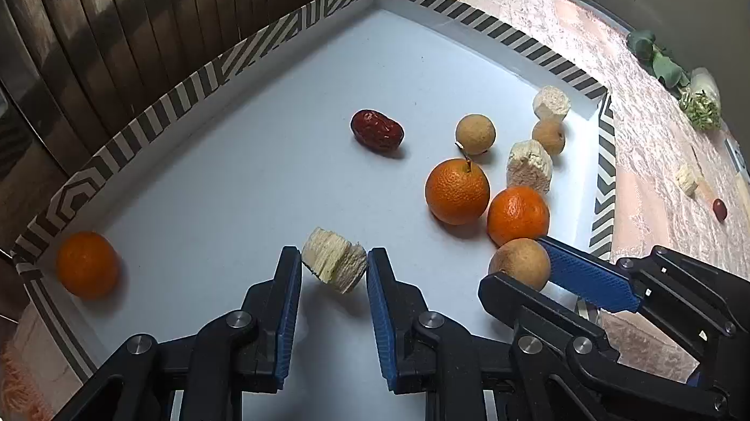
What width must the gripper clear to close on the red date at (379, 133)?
1.9 cm

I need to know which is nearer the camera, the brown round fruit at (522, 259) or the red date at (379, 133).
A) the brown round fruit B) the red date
A

